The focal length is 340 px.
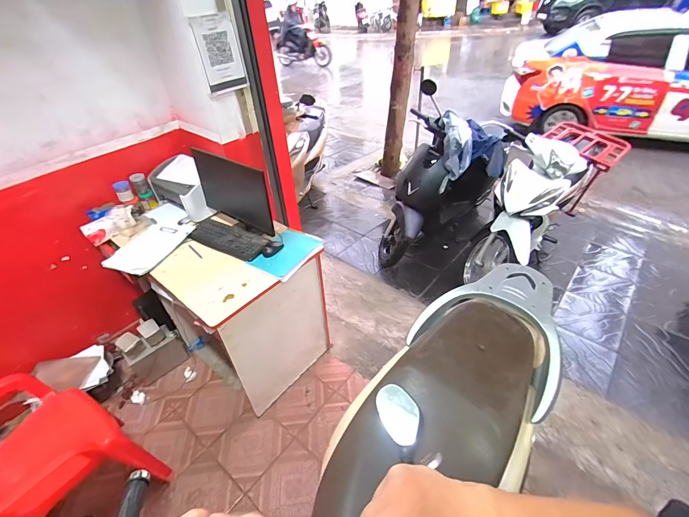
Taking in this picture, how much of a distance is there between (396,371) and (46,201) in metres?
1.648

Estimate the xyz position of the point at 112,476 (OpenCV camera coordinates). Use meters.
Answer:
(-1.029, 0.968, 1.497)

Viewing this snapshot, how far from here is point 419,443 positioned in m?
0.699

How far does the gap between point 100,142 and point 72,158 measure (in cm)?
13.5

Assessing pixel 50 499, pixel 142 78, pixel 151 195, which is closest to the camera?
pixel 50 499

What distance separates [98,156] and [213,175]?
0.571 metres

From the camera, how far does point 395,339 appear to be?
1.972 m

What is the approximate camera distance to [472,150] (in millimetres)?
2236

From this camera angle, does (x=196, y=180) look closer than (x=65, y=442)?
No

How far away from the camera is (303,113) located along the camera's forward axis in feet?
8.340

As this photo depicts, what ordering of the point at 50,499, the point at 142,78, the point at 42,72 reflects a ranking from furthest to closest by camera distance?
1. the point at 142,78
2. the point at 42,72
3. the point at 50,499

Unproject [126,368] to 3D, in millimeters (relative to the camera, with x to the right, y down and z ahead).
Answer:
(-1143, 575, 1770)

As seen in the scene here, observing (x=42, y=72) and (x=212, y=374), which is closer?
(x=42, y=72)

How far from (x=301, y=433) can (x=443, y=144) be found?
1852 mm

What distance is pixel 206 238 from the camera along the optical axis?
4.999ft

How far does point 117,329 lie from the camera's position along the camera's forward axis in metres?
1.863

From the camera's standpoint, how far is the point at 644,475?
1423 millimetres

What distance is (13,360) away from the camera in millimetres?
1564

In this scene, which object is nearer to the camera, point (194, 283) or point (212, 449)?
point (194, 283)

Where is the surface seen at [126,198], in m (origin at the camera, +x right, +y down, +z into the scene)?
(-1.058, -0.291, 1.637)

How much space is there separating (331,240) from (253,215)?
1410mm

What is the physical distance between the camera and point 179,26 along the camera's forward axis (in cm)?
132.8

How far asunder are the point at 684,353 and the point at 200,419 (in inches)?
104.68
